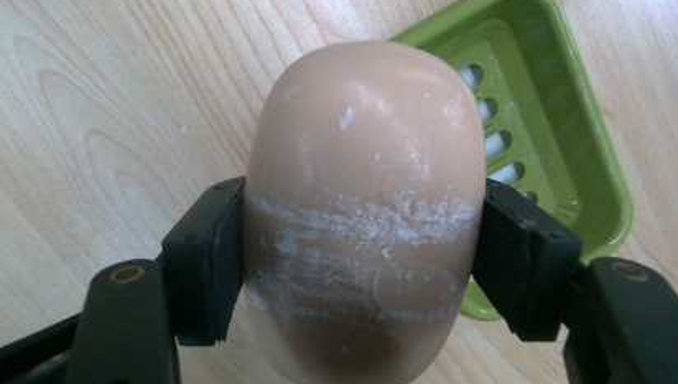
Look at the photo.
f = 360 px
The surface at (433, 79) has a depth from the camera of 3.0 in.
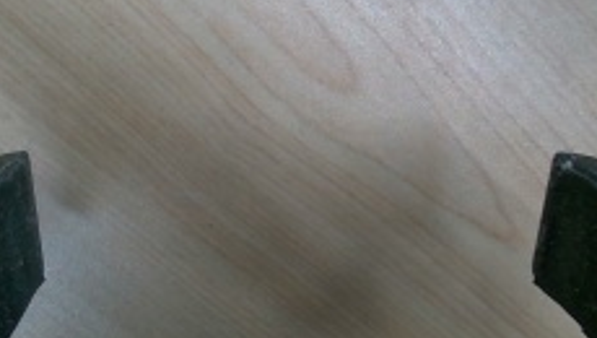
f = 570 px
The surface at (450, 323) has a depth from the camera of 5.0 in.
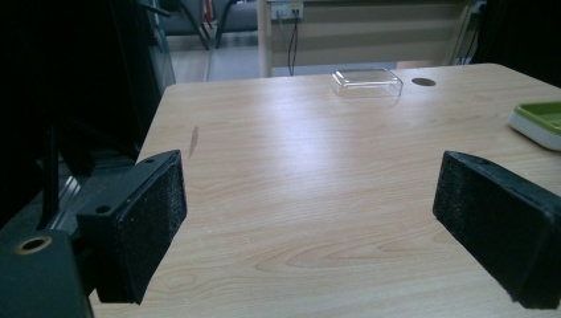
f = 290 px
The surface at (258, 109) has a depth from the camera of 20.5 in.
